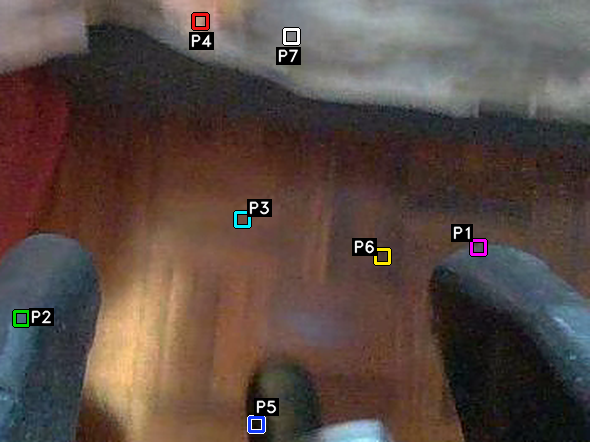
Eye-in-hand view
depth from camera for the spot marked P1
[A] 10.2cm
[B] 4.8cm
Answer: A
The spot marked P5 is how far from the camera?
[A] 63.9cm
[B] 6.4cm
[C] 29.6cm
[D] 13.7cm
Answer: A
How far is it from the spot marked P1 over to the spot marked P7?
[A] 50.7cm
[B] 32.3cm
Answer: B
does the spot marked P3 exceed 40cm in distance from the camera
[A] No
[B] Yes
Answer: B
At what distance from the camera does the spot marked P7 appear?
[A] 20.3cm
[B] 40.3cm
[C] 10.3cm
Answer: B
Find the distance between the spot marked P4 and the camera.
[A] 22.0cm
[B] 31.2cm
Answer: B
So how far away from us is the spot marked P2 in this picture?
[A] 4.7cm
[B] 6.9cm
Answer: B
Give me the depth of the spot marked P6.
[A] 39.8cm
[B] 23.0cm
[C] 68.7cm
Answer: C
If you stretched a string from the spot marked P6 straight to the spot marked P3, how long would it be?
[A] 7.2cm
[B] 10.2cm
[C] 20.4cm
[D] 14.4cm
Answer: D
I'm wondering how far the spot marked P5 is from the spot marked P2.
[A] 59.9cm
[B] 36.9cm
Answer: A
